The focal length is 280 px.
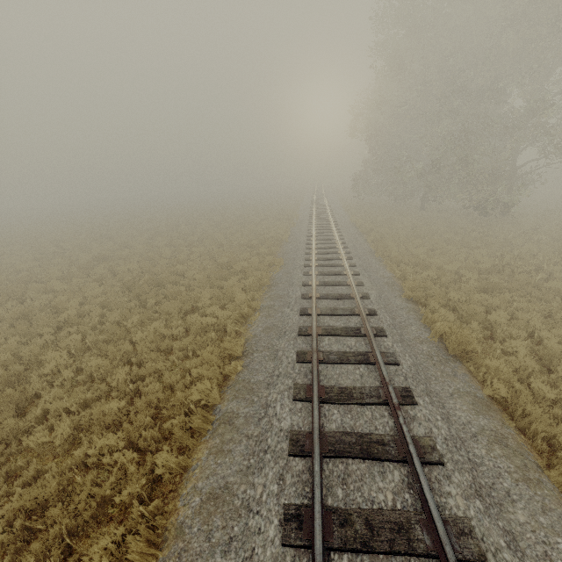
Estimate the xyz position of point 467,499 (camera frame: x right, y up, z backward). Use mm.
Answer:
(2682, -3137, -4039)

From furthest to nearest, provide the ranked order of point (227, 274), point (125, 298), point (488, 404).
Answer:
point (227, 274)
point (125, 298)
point (488, 404)

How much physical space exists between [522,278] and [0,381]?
58.4 ft

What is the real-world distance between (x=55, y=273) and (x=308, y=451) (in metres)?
16.9

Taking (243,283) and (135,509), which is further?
(243,283)

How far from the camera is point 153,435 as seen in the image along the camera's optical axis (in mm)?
5832

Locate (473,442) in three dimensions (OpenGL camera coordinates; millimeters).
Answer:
(3435, -2872, -5008)

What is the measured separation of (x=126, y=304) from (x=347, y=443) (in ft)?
33.2

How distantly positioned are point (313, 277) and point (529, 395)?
7535 millimetres

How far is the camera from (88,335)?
9.57 m

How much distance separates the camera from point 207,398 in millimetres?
6387

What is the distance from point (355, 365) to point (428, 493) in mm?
3068

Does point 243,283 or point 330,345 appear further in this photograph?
point 243,283

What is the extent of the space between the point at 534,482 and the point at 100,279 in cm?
1685

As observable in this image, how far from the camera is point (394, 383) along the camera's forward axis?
20.4ft

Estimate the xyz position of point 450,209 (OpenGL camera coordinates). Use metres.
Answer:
(16.85, 7.14, -28.02)

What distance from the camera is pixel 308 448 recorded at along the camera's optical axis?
4820mm

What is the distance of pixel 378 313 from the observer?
30.0ft

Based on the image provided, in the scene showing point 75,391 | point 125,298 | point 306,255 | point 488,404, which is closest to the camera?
point 488,404

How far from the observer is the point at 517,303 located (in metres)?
10.0

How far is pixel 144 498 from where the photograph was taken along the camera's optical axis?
4824 millimetres

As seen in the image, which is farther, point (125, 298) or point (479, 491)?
point (125, 298)
